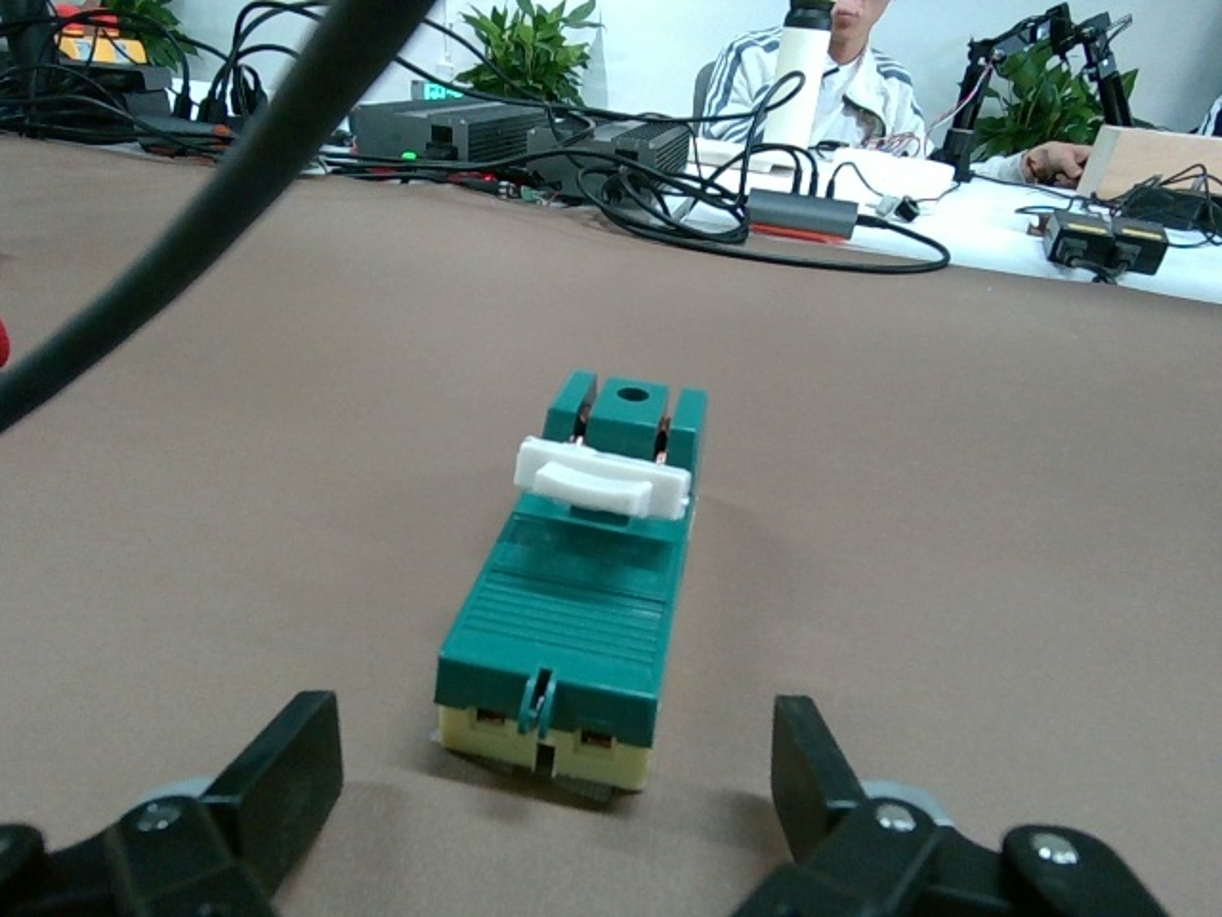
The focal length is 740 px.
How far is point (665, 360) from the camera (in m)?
0.357
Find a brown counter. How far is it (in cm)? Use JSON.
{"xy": [991, 497], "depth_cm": 26.9}
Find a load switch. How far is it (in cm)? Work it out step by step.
Position in the image: (577, 581)
Endpoints: (483, 565), (676, 600)
Span in the image = sqrt((676 - 483)^2 + (600 - 565)^2) = 196 px
Real span: about 4.3 cm
Distance = focal length * real span / span in the image = 740 * 4.3 / 196 = 16.2 cm
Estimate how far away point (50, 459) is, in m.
0.238
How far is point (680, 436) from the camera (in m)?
0.191
